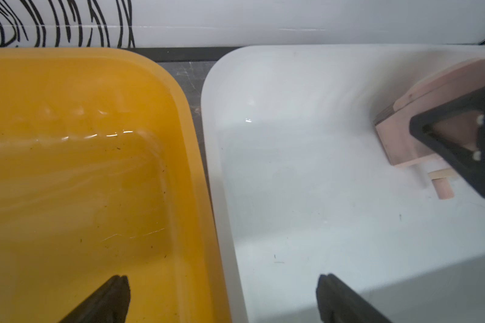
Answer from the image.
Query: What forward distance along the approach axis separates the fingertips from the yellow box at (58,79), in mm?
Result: That'd be 80 mm.
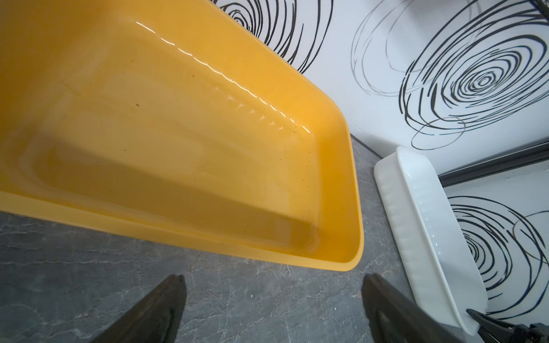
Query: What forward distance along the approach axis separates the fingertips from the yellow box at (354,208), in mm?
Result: That'd be 140 mm.
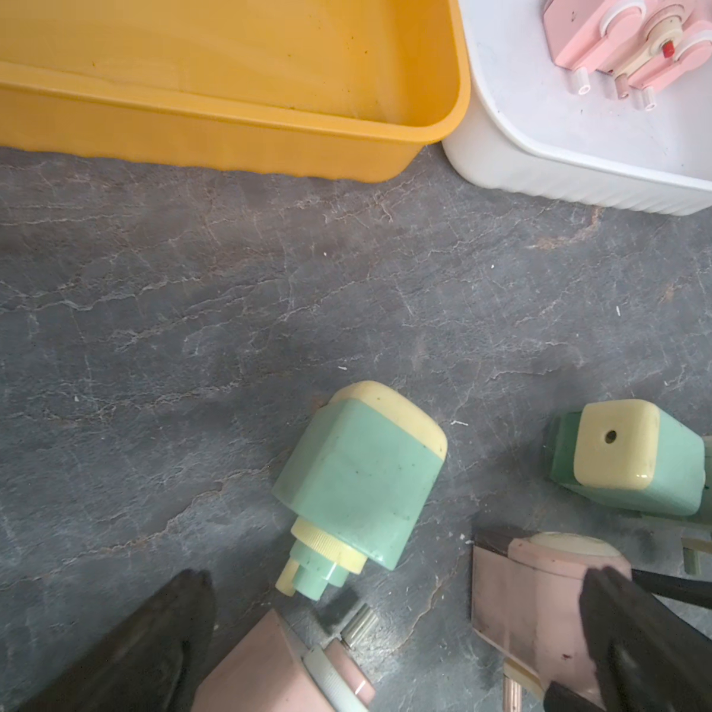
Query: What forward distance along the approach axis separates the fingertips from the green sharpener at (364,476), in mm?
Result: That'd be 66 mm.
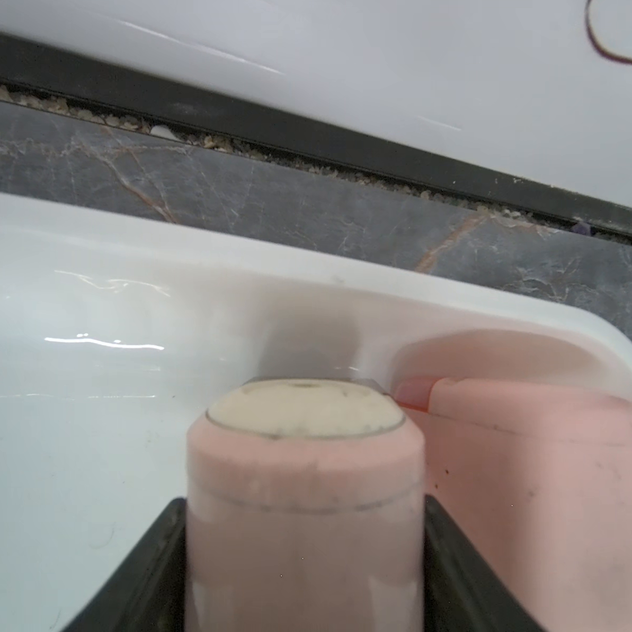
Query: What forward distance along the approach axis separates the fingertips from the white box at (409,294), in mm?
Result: That'd be 31 mm.
